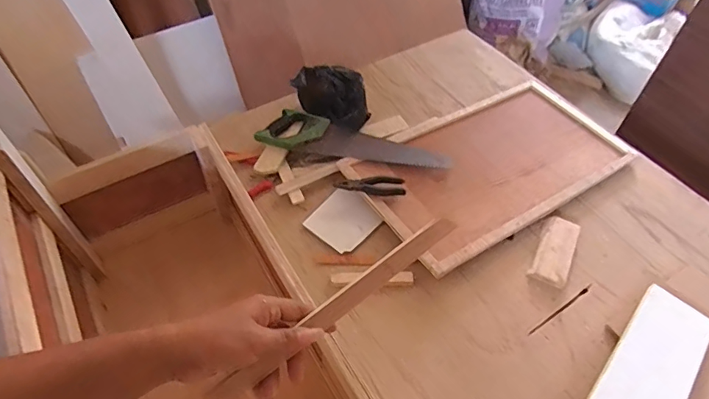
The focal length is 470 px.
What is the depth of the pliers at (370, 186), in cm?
98.3
